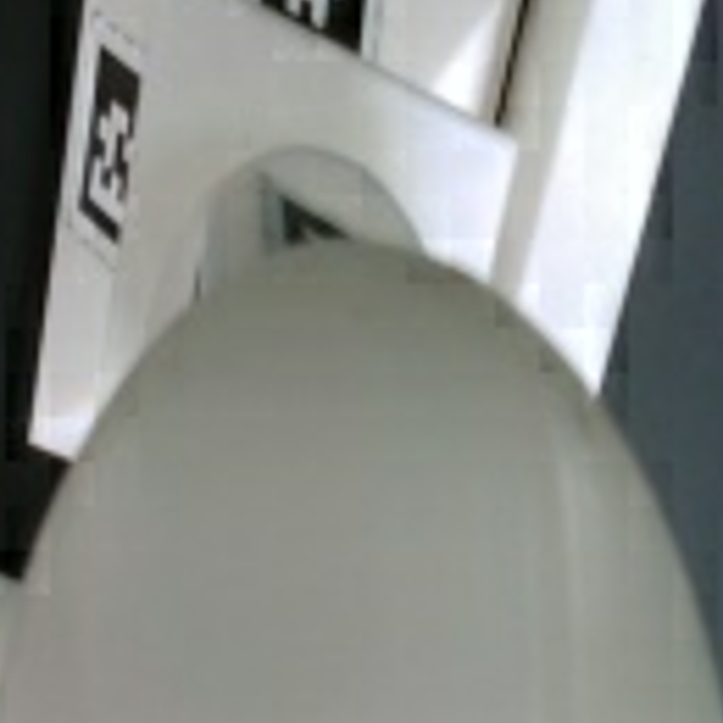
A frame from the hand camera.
Does the camera see the spot at (141, 286) from a shorter distance than the spot at (241, 636)?
No
Does the camera see the spot at (136, 681) from a shorter distance than the spot at (52, 80)?
Yes
Find the distance between the spot at (19, 114) and the camera. Roughly is fine.
181mm
Where along the depth axis is the spot at (525, 253), counting from the camera? Roughly is fine.
172mm
What's the distance to the spot at (342, 36) from the camera position? Roughly is fine.
173mm
